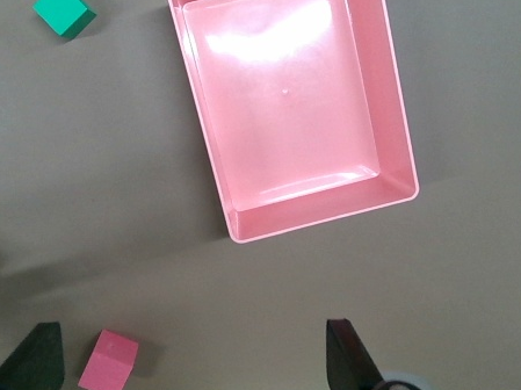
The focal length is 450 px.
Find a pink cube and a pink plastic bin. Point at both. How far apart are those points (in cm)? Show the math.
Pink cube: pixel (109, 367), depth: about 63.0 cm
Pink plastic bin: pixel (284, 36), depth: about 60.8 cm
Offset in the image plane: about 52.0 cm
Depth offset = 63.0 - 60.8 = 2.2 cm
Distance = sqrt(offset in the image plane^2 + depth offset^2) = sqrt(52.0^2 + 2.2^2) = 52.0 cm
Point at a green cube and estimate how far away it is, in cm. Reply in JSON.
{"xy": [60, 7], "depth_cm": 55.2}
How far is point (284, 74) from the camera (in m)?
0.62
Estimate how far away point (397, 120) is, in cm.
55.6
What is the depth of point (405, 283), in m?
0.68
